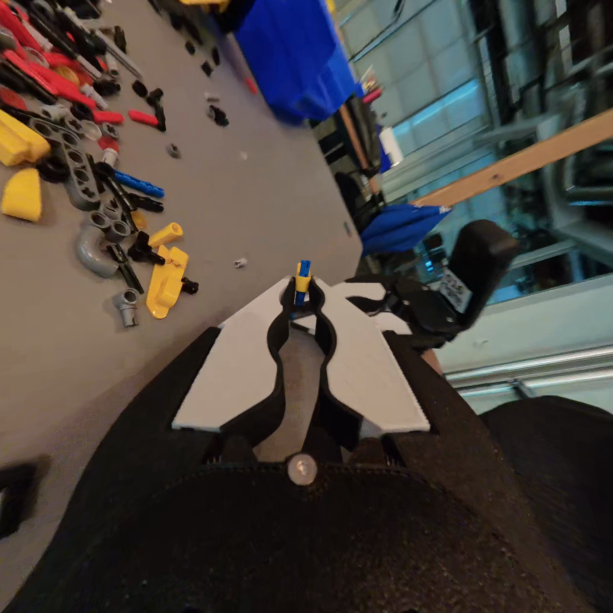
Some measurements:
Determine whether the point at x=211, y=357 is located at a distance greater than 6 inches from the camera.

no

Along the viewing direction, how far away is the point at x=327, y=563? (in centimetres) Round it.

4

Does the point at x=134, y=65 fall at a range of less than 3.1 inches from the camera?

no

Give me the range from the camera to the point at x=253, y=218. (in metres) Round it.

0.22

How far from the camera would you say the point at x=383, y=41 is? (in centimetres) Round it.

484

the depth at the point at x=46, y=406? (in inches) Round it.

3

